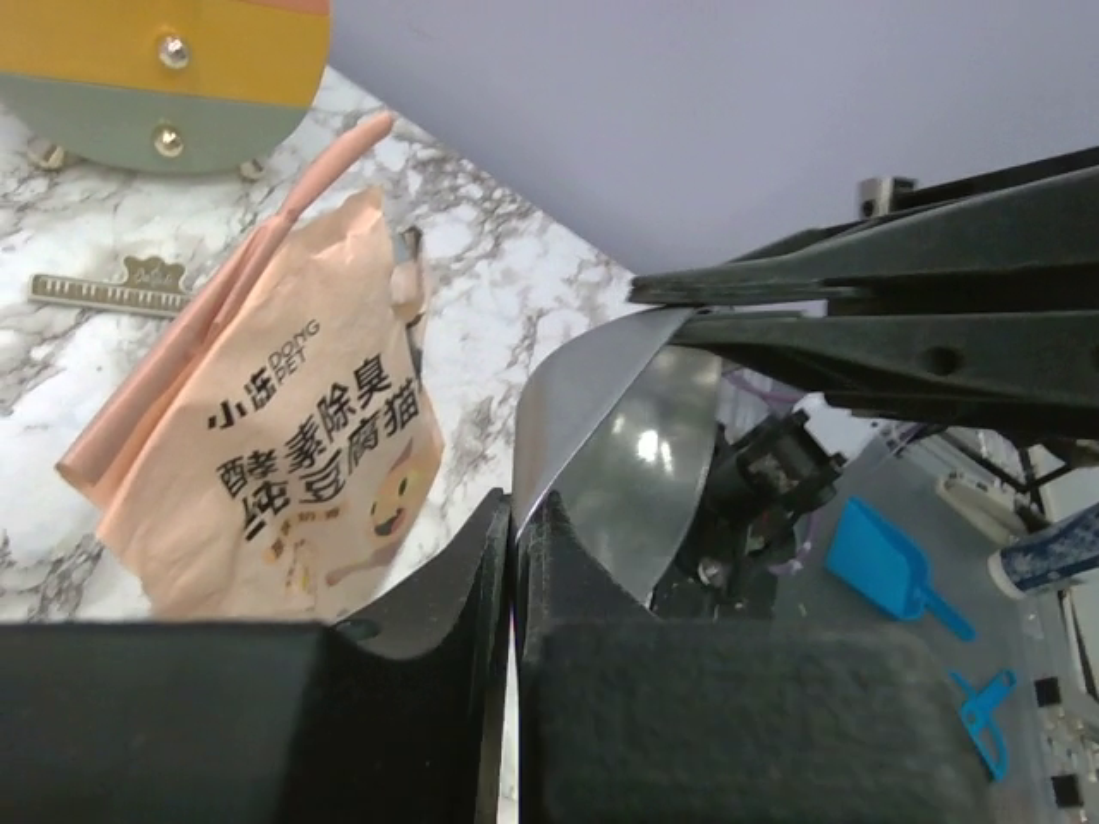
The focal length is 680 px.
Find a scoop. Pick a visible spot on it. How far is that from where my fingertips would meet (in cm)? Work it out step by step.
Where the fingertips would meet: pixel (523, 504), depth ≈ 14.9 cm
Scoop: pixel (876, 558), depth ≈ 75.4 cm
Forward = object depth − fingertip depth = 75.4 − 14.9 = 60.5 cm
Right of the fingertips ≈ 36.9 cm
Down from the fingertips ≈ 13.7 cm
Total distance = √(forward² + right² + down²) = √(60.5² + 36.9² + 13.7²) = 72.2 cm
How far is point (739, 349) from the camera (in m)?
0.192
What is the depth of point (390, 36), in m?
0.762
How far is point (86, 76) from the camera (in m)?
0.466
